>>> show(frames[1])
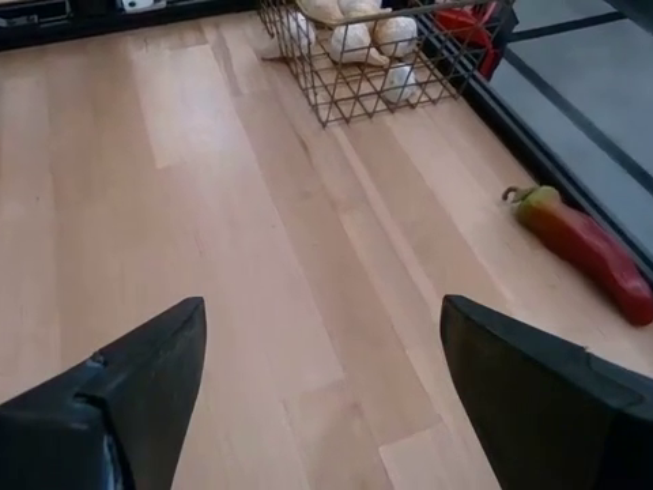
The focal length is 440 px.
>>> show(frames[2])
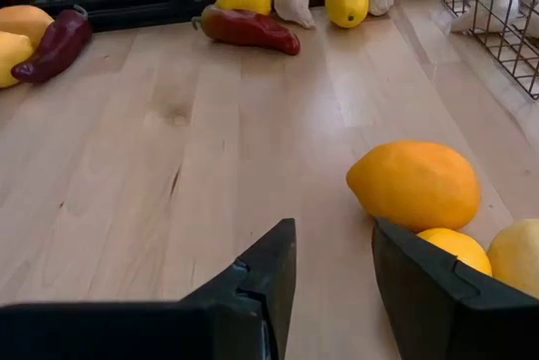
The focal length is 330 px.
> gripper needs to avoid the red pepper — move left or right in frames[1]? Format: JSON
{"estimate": "left"}
